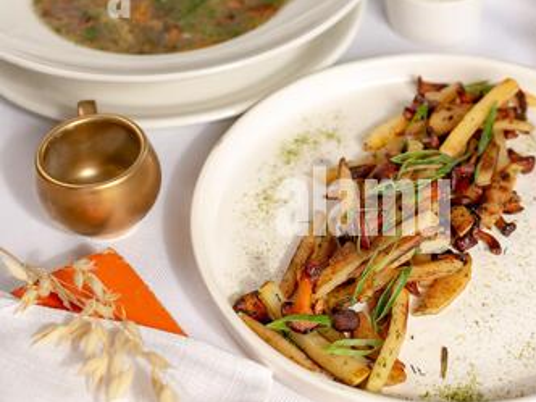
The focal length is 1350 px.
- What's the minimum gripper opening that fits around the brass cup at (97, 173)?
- A gripper closing on the brass cup at (97, 173) needs an opening of about 6 cm.
